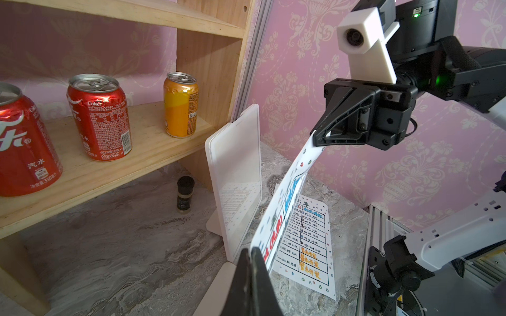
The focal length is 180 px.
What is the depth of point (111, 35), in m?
0.39
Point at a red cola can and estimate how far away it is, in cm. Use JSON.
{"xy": [95, 94], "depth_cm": 22.9}
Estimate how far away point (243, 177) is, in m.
0.43
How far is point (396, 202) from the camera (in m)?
0.70
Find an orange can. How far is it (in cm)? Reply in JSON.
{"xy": [180, 84], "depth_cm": 32.2}
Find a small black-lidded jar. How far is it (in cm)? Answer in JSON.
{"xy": [185, 182], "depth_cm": 44.7}
